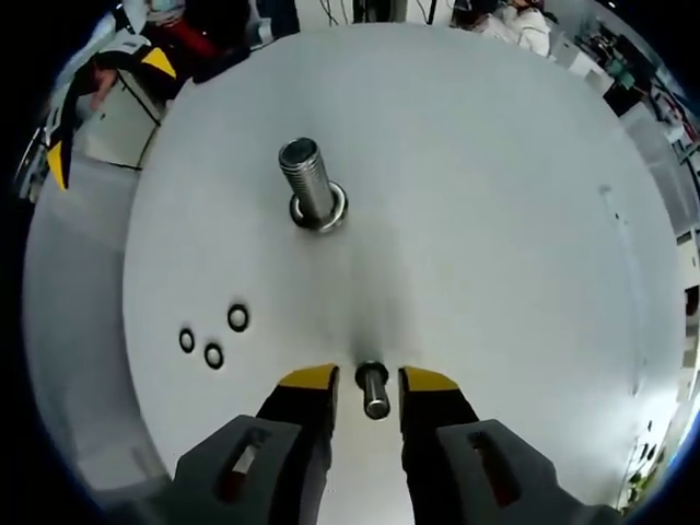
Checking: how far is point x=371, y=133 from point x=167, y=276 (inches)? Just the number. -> 8.3
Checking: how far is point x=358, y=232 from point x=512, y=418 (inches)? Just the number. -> 7.0
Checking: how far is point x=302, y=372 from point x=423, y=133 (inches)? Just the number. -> 7.7
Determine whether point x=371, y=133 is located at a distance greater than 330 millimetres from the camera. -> no
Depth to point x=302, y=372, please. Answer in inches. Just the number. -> 3.7
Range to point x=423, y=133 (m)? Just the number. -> 0.169
